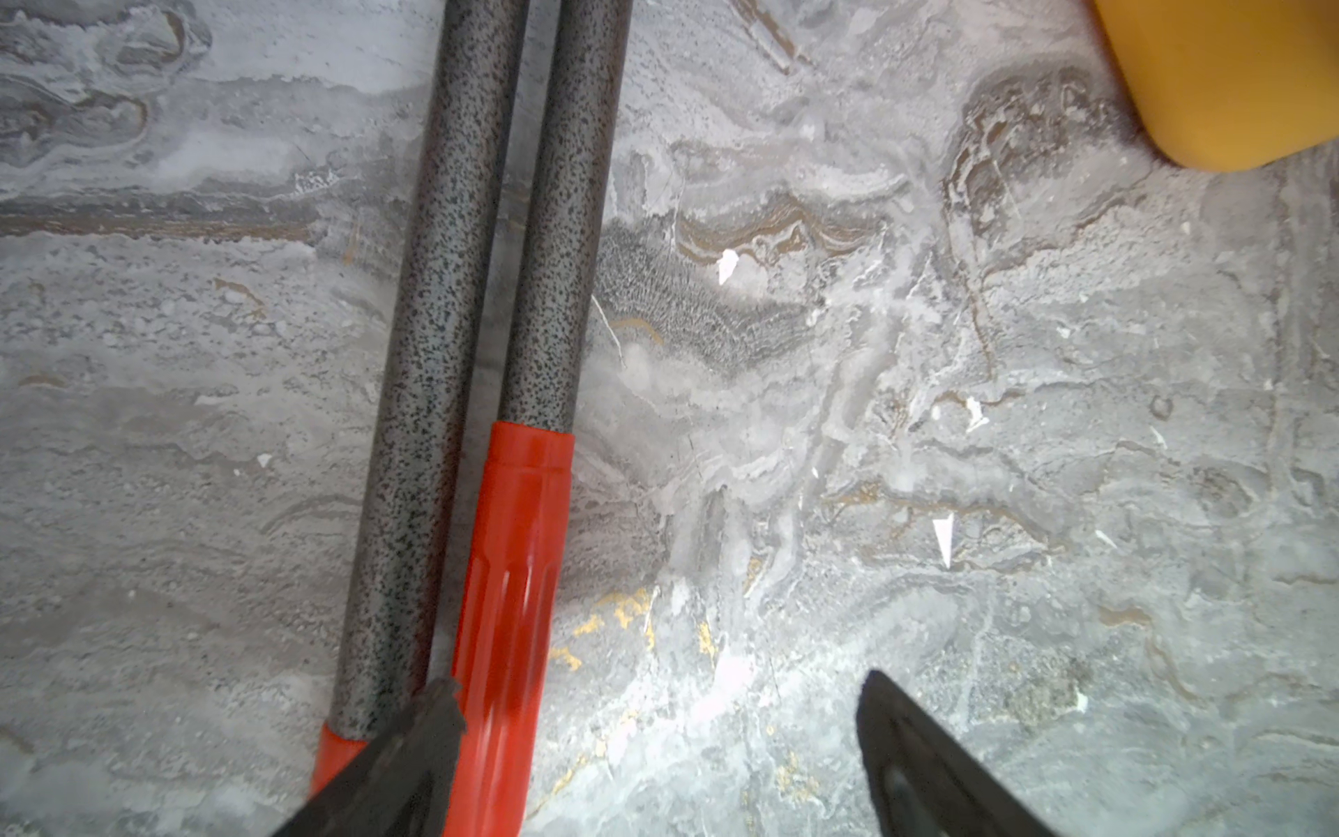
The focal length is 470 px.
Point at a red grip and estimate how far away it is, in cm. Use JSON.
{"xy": [499, 660], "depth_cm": 12.4}
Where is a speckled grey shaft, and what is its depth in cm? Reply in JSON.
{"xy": [541, 376], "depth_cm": 13.1}
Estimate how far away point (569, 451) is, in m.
0.136
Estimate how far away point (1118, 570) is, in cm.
20.2
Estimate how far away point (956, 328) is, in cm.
19.1
